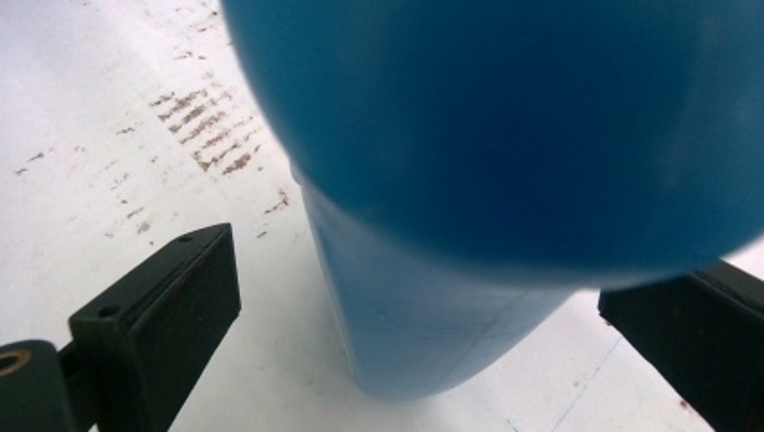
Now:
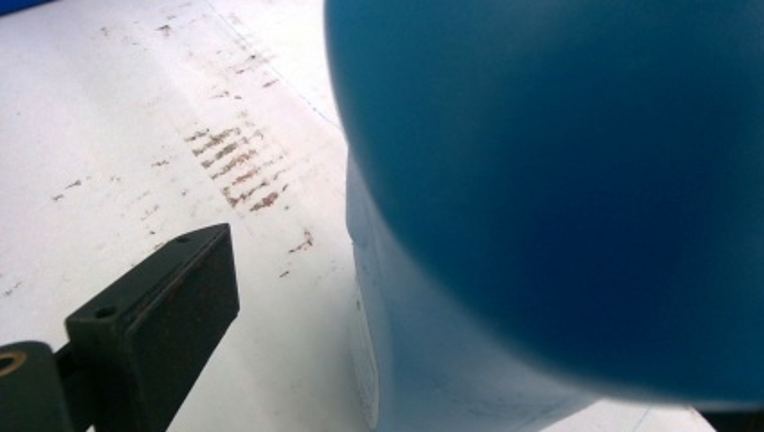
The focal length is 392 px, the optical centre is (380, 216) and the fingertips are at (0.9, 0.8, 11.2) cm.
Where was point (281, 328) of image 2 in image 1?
[262, 287]
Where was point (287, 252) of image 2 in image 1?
[263, 213]
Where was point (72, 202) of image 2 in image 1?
[37, 175]
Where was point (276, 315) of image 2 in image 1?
[255, 275]
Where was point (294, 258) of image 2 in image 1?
[271, 218]
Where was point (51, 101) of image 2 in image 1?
[1, 71]
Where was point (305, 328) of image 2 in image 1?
[285, 286]
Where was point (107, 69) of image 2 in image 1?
[58, 33]
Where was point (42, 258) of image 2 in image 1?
[12, 233]
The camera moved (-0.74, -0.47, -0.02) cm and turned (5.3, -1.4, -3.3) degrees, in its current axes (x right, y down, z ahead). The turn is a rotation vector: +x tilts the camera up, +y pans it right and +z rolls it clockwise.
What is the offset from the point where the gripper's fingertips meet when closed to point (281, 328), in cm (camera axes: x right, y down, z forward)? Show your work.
Match in image 1: (262, 287)
Lens distortion: small
Corrected for the turn = (262, 287) rotated by (-5.3, 1.4, 3.3) degrees = (265, 318)
Disparity in x = 265 - 281 = -16 px
Pixels from centre = 265 - 380 = -115 px
Depth = (focal length · move right - pixels from centre · move ahead) / disparity = (392 · (-0.74) - (-115) · (-0.02)) / (-16) = (-290.08 - 2.3) / (-16) = -292.38 / (-16) = 18.3 cm
Right of the camera = (x - centre x) · depth / focal length = (281 - 380) · 18.3 / 392 = -4.6 cm
Down from the camera = (y - centre y) · depth / focal length = (328 - 216) · 18.3 / 392 = 5.2 cm
From the fingertips = (right, down, depth) - fingertips = (-4.6, 5.2, 18.3) - (0.9, 0.8, 11.2) = (-5.5, 4.4, 7.1) cm
If I closed now, would that point be between the fingertips? no
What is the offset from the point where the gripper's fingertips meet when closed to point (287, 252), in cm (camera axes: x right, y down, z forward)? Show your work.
Match in image 1: (263, 213)
Lens distortion: small
Corrected for the turn = (263, 213) rotated by (-5.3, 1.4, 3.3) degrees = (272, 243)
Disparity in x = 272 - 287 = -15 px
Pixels from centre = 272 - 380 = -108 px
Depth = (focal length · move right - pixels from centre · move ahead) / disparity = (392 · (-0.74) - (-108) · (-0.02)) / (-15) = (-290.08 - 2.16) / (-15) = -292.24 / (-15) = 19.5 cm
Right of the camera = (x - centre x) · depth / focal length = (287 - 380) · 19.5 / 392 = -4.6 cm
Down from the camera = (y - centre y) · depth / focal length = (252 - 216) · 19.5 / 392 = 1.8 cm
From the fingertips = (right, down, depth) - fingertips = (-4.6, 1.8, 19.5) - (0.9, 0.8, 11.2) = (-5.5, 1.0, 8.3) cm
If I closed now, would that point be between the fingertips? no
